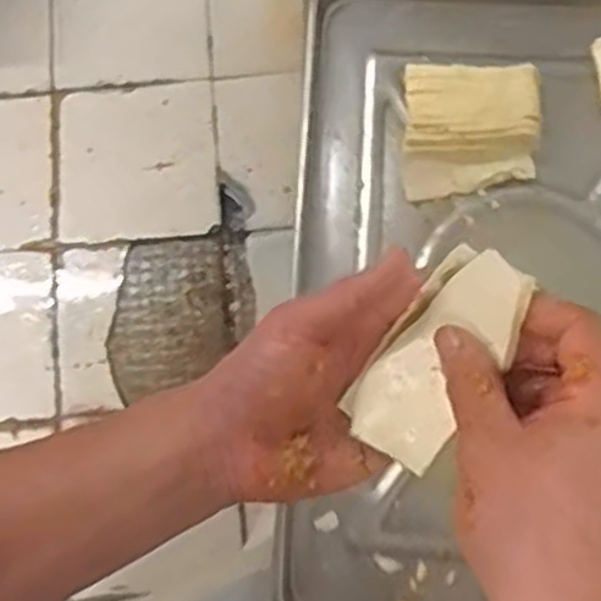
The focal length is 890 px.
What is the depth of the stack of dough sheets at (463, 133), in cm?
79.7
